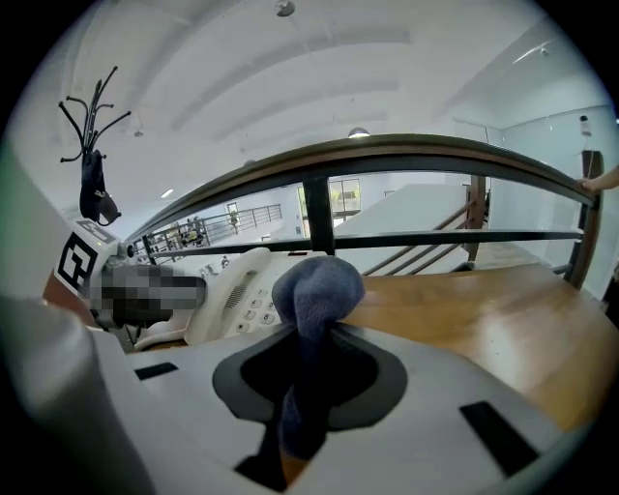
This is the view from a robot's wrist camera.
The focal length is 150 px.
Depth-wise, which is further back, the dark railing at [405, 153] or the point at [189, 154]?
point at [189, 154]

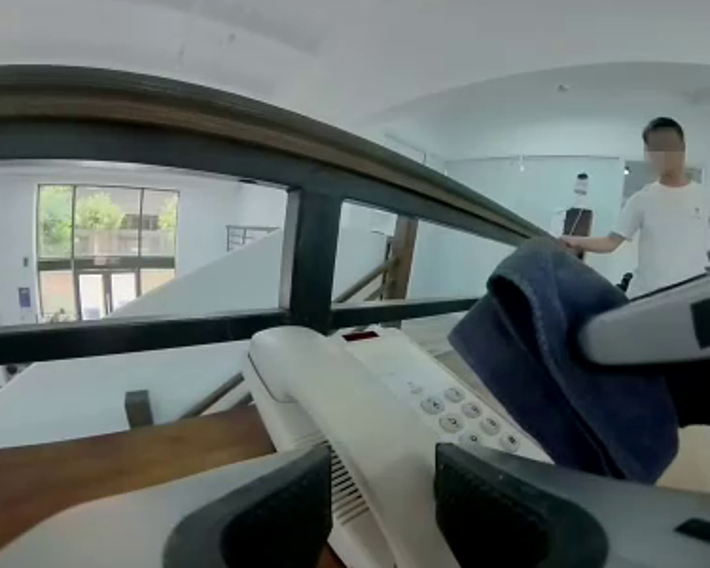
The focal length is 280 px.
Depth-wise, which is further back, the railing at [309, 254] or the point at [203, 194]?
point at [203, 194]

